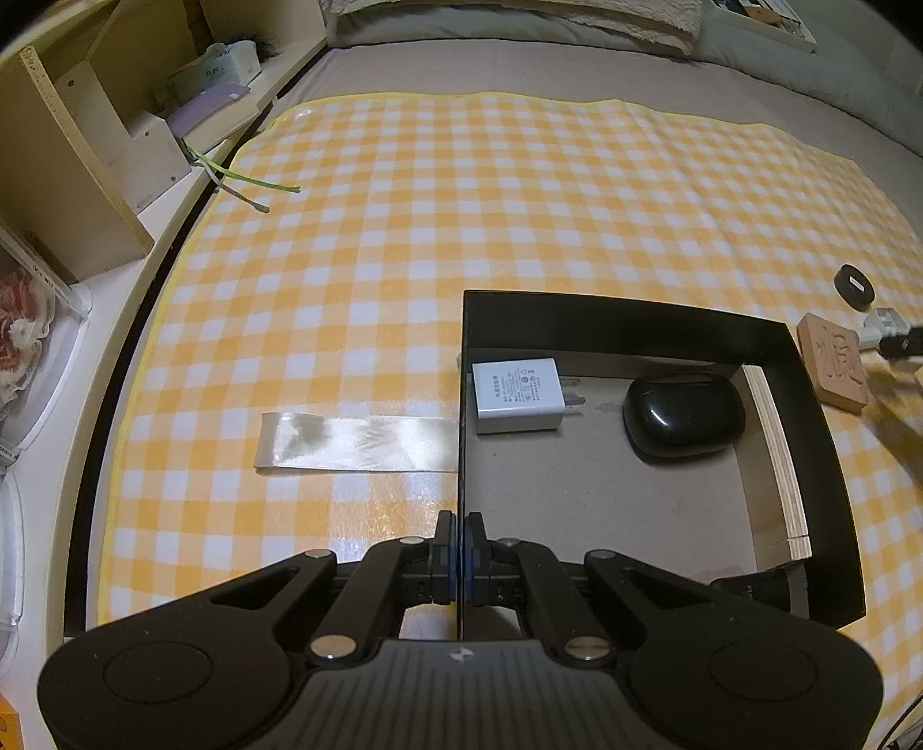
**Question:** If you traced a finger across the picture starting from its right side, would it hit the carved wooden block at pixel column 815, row 337 after the white charger?
A: no
B: yes
**Answer:** A

**Question:** If a robot told to pick up whichever of the white charger or the carved wooden block at pixel column 815, row 337 is on the right grabbed the wrong one, which did it grab?
A: the carved wooden block
B: the white charger
**Answer:** B

